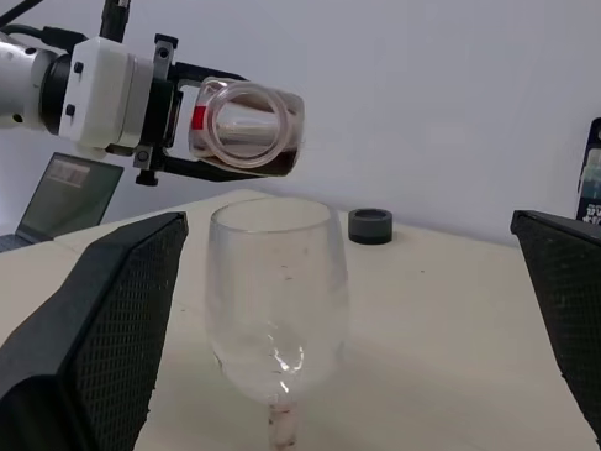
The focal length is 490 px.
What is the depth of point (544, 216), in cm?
9.3
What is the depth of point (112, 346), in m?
0.066
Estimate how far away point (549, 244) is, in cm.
8.8
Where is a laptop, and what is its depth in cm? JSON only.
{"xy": [75, 188], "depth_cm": 93.5}
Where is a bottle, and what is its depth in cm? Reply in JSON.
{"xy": [246, 129], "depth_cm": 22.1}
